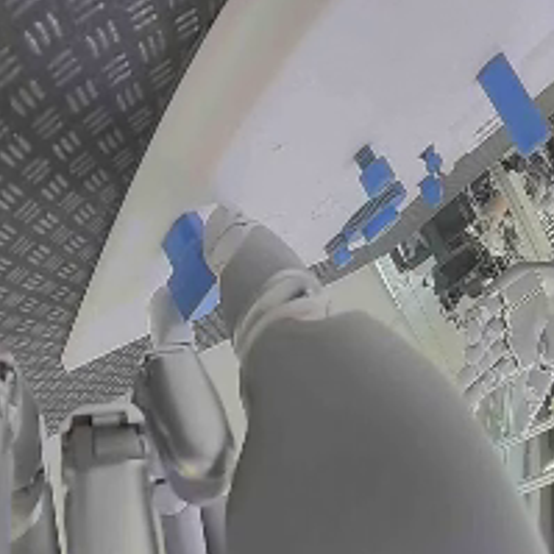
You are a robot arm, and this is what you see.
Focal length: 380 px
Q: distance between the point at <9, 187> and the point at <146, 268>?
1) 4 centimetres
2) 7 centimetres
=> 2
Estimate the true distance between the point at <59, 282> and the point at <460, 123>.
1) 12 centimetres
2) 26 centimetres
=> 2
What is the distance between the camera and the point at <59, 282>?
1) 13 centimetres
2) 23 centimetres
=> 1
